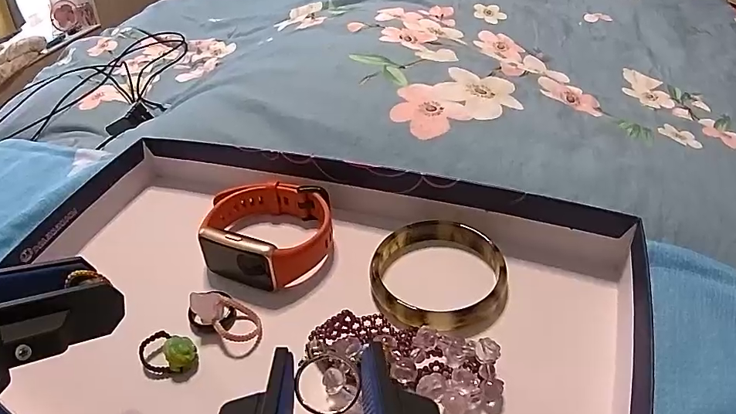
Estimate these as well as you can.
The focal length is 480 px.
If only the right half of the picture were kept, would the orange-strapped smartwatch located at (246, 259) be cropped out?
yes
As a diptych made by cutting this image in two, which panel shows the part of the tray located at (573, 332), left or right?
right
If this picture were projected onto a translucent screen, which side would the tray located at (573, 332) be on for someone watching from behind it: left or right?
left
